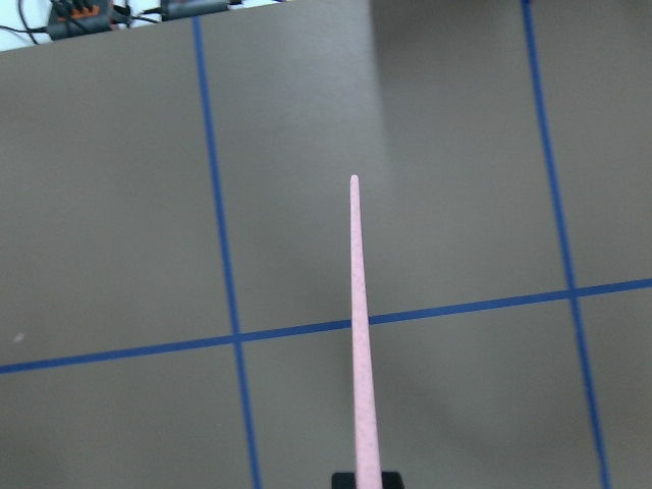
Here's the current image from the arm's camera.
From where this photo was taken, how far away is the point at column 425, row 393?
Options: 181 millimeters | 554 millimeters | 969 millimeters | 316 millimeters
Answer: 554 millimeters
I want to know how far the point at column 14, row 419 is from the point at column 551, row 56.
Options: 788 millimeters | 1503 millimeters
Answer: 788 millimeters
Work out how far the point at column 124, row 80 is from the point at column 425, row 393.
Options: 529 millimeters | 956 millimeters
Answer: 529 millimeters
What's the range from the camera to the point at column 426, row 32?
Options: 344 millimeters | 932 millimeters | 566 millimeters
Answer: 566 millimeters
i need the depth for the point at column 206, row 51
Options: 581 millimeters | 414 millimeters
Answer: 581 millimeters
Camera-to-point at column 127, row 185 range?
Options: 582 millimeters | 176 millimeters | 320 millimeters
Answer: 582 millimeters
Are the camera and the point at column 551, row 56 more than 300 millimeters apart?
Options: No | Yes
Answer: Yes
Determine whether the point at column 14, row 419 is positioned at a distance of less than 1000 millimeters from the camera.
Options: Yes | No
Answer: Yes
